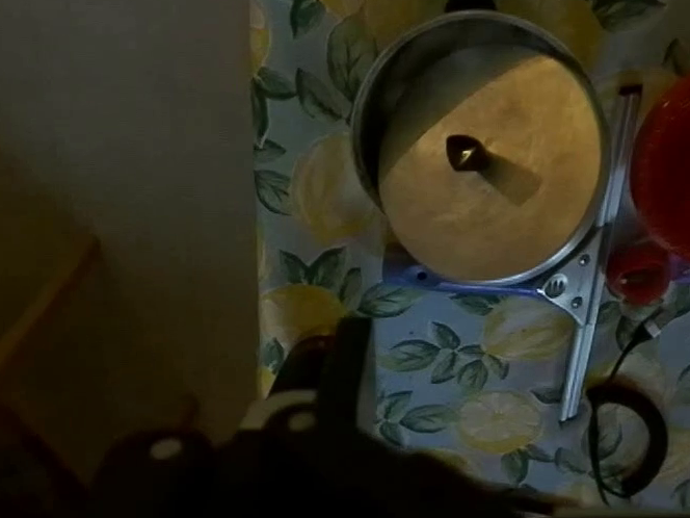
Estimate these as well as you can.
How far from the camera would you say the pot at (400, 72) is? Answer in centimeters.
approximately 49.2 cm

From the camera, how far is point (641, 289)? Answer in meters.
approximately 0.552 m

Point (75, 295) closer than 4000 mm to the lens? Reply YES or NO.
YES

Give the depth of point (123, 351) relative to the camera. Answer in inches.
approximately 68.2 in

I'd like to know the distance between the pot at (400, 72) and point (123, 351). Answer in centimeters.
approximately 137.8 cm

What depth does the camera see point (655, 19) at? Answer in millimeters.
approximately 478 mm

